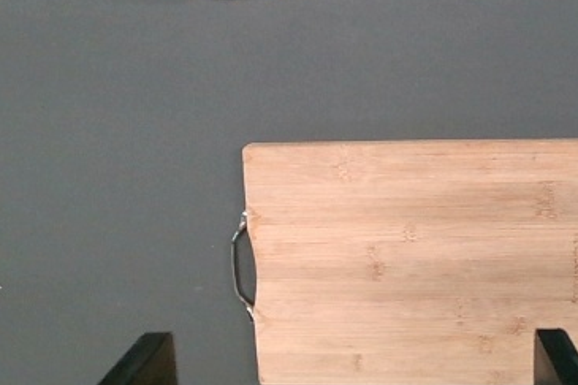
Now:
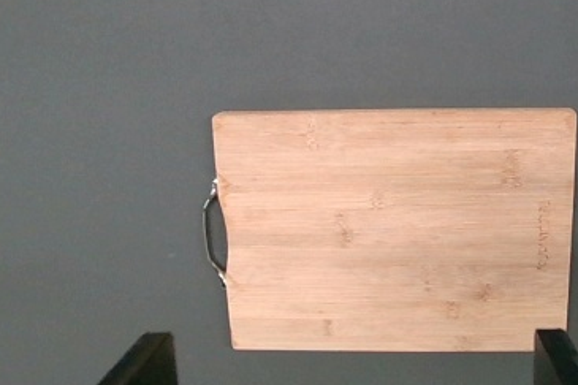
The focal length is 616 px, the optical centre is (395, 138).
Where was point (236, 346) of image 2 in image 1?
[263, 382]
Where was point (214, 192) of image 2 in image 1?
[243, 225]
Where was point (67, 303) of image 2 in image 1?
[91, 337]
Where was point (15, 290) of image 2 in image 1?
[38, 324]
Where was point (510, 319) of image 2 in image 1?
hidden
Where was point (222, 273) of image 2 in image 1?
[250, 307]
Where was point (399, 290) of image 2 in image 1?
[431, 324]
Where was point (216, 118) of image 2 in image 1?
[246, 149]
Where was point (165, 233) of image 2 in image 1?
[192, 266]
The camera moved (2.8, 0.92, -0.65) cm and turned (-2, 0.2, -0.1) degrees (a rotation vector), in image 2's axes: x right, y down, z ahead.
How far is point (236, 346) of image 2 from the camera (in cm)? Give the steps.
In image 1: (263, 382)
Lens distortion: small
Corrected for the turn = (263, 382) rotated by (2, -0.2, 0.1) degrees = (262, 357)
Shift in x = 262 − 236 = 26 px
Pixels from centre = 262 − 395 = -133 px
Depth = (focal length × move right − pixels from centre × move ahead) / shift = (616 × 2.8 − (-133) × (-0.65)) / 26 = (1724.8 − 86.45) / 26 = 1638.35 / 26 = 63.0 cm
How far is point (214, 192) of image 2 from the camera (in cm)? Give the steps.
In image 1: (243, 225)
Lens distortion: small
Corrected for the turn = (243, 225) rotated by (2, -0.2, 0.1) degrees = (241, 203)
Shift in x = 241 − 214 = 27 px
Pixels from centre = 241 − 395 = -154 px
Depth = (focal length × move right − pixels from centre × move ahead) / shift = (616 × 2.8 − (-154) × (-0.65)) / 27 = (1724.8 − 100.1) / 27 = 1624.7 / 27 = 60.2 cm
